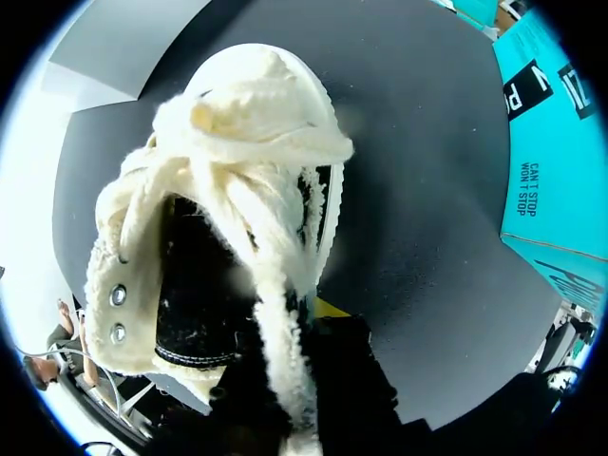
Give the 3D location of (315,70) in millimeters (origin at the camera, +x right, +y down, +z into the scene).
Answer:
(8, -114, 114)

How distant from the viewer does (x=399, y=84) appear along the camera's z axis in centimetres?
11.0

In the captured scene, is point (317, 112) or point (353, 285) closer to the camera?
point (317, 112)

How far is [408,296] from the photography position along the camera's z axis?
124 mm

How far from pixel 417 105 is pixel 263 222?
0.455 feet

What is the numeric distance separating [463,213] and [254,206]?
14.4cm

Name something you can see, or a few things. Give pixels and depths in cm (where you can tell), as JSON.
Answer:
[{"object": "black tongue", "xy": [194, 295]}, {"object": "shoe", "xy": [237, 143], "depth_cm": 5.9}]

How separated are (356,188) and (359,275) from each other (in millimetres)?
57

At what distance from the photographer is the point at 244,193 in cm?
6.1

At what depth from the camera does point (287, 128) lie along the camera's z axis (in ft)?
0.226

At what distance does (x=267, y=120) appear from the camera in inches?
2.54

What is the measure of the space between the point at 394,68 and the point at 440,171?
88 mm

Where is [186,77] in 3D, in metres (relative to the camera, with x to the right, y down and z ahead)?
(-0.110, -0.138, 0.122)

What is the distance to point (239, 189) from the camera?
6.1 centimetres

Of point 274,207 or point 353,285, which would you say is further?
point 353,285

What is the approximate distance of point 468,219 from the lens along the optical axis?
0.115m

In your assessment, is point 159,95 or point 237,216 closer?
point 237,216

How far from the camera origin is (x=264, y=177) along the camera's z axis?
6.3cm
